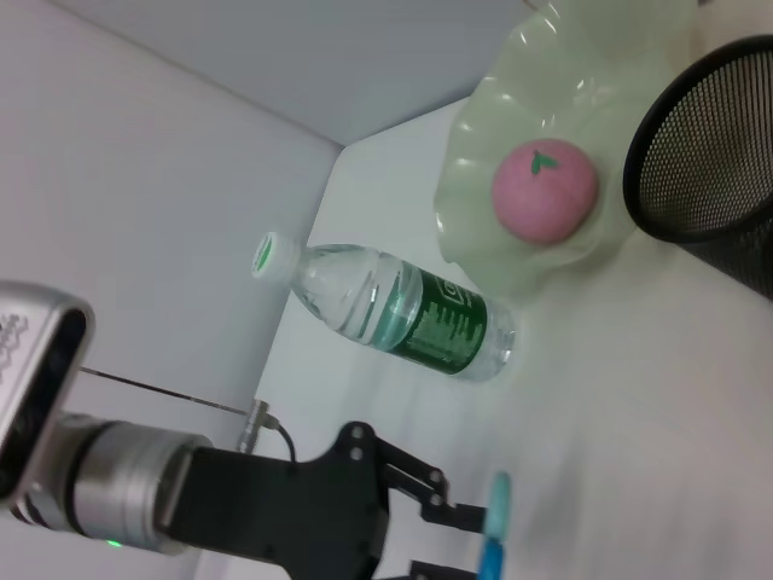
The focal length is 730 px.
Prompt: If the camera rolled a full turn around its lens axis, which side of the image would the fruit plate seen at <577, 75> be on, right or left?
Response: Right

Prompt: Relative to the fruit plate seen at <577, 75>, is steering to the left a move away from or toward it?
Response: Away from

